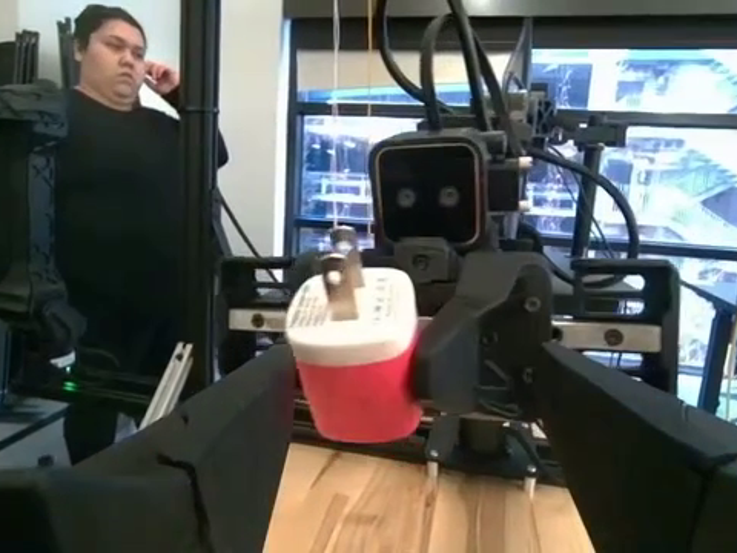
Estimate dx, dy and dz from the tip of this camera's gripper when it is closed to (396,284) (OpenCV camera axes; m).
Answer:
(-0.005, -0.016, 0.014)

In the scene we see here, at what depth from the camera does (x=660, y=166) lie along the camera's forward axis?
10.365 feet

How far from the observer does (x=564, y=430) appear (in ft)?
0.300

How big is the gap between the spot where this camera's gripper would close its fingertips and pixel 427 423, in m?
0.555

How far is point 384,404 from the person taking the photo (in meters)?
0.119

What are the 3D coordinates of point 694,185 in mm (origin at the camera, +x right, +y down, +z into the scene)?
(2108, -590, 3132)

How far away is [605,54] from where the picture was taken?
310.4 cm

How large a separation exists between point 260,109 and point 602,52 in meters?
2.227

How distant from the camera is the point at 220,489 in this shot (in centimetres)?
6.6

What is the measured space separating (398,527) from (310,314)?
0.413 m

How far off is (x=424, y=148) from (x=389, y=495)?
0.416 metres

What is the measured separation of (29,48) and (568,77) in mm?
2999

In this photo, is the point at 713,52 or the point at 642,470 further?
the point at 713,52

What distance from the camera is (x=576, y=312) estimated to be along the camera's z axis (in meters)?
0.187

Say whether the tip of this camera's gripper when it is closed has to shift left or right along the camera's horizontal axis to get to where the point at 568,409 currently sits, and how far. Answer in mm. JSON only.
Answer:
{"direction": "right", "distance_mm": 24}

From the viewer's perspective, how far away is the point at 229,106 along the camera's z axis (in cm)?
322.9

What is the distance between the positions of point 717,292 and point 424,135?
2.545 m

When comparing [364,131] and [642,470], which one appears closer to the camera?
[642,470]

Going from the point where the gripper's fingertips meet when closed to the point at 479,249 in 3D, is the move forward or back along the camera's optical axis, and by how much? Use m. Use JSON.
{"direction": "forward", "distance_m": 0.099}

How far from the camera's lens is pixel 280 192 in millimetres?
3443

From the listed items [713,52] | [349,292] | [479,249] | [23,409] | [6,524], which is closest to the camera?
[6,524]

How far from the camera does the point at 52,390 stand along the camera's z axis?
68.9 cm

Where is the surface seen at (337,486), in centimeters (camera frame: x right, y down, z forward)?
(-3.3, 22.1, 52.1)

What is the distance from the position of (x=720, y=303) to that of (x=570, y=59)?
73.12 inches

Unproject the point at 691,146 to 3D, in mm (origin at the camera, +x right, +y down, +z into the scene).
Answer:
(2068, -830, 3102)

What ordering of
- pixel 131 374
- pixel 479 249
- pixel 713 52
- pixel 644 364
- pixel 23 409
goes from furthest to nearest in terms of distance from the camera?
1. pixel 713 52
2. pixel 23 409
3. pixel 131 374
4. pixel 479 249
5. pixel 644 364
